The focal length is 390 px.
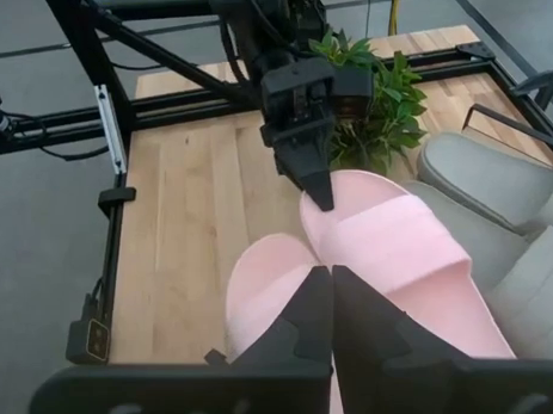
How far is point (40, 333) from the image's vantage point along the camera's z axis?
4.644 feet

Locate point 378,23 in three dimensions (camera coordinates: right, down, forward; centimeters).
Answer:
(62.0, -111.9, 230.9)

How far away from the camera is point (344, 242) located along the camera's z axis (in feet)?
0.938

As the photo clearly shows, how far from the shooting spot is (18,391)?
130.0cm

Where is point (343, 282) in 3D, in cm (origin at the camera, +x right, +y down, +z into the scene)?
(1.6, 1.8, 9.2)

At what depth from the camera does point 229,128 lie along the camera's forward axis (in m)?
0.746

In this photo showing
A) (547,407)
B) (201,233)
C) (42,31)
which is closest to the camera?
(547,407)

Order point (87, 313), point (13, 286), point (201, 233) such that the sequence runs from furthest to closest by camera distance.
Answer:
point (13, 286), point (201, 233), point (87, 313)

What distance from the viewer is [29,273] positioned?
1579 mm

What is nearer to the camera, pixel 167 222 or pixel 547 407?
pixel 547 407

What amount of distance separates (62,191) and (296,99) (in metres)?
1.829

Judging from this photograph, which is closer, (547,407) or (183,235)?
(547,407)

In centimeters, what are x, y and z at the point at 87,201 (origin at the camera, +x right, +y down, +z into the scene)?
(-85.0, -2.7, 178.2)

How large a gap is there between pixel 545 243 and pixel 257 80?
284 millimetres

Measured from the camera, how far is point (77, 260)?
62.55 inches

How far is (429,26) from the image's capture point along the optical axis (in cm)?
237.1

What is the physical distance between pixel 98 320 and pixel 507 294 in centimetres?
47.0

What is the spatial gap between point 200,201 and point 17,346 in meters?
1.200

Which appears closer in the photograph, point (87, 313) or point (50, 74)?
point (87, 313)

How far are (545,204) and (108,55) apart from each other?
0.704 metres

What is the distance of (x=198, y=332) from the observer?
509 mm

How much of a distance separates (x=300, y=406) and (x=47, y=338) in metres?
1.651

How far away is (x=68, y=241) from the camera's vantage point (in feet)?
5.424
